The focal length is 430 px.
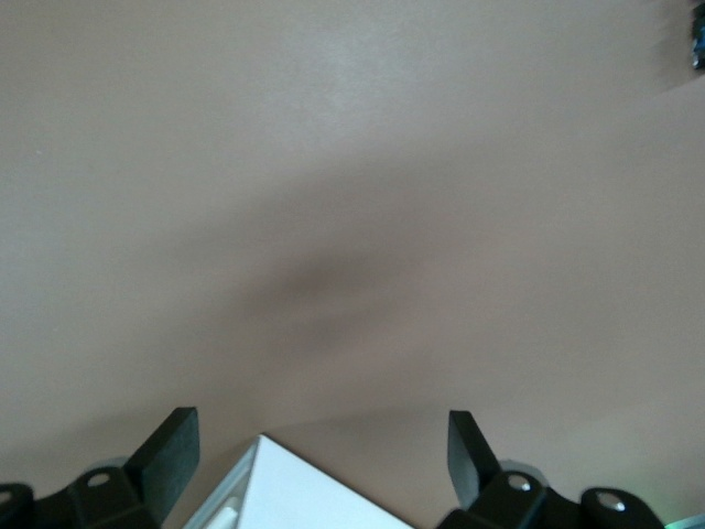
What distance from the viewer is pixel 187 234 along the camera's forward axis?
384mm

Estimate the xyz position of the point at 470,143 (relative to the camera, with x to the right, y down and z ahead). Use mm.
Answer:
(101, -107, 371)

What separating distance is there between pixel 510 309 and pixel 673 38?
0.266 metres

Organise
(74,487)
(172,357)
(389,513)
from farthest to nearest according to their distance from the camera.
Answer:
(389,513) > (172,357) > (74,487)

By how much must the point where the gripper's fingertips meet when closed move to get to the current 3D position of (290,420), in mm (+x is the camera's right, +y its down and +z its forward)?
(-58, 103, 284)

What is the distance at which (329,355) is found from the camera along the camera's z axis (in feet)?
1.400

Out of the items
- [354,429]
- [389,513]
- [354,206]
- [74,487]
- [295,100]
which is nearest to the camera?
[74,487]

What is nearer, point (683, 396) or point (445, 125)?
point (445, 125)

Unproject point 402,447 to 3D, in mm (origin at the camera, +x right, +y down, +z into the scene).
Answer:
(52, 199, 464)

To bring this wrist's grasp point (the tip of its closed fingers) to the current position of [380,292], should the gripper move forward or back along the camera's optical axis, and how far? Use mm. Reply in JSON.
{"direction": "forward", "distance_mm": 245}

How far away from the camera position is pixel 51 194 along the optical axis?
1.210 feet

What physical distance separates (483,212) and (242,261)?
0.739 feet

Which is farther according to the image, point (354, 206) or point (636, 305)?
point (636, 305)

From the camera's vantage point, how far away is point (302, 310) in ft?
1.349

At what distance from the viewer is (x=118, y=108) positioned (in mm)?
350

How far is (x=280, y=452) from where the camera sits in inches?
17.45

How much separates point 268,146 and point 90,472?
11.52 inches

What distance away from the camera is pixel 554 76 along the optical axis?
0.357 m

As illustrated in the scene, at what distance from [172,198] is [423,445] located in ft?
1.179

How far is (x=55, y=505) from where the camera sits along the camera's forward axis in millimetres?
105

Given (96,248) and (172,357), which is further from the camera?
(172,357)

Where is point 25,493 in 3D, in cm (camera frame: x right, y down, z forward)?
(-11.4, 7.8, 14.6)

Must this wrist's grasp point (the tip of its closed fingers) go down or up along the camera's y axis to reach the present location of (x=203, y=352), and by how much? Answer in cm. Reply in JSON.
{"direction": "down", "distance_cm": 2.5}

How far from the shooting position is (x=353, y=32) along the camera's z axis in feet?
1.119

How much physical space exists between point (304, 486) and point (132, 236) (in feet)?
0.960

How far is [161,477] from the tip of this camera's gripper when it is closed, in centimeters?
6.2

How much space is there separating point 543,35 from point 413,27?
4.25 inches
